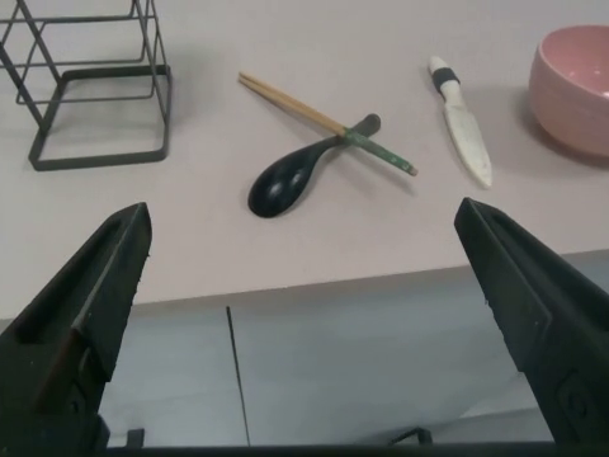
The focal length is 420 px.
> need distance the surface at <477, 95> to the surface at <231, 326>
I get 35.8 cm.
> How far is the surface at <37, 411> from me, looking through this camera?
Depth: 6.2 cm.
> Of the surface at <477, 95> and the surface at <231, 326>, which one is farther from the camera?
The surface at <477, 95> is farther.
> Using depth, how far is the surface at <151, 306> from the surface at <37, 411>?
22.1 cm or so.
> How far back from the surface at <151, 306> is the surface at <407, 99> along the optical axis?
Looks like 17.9 cm.
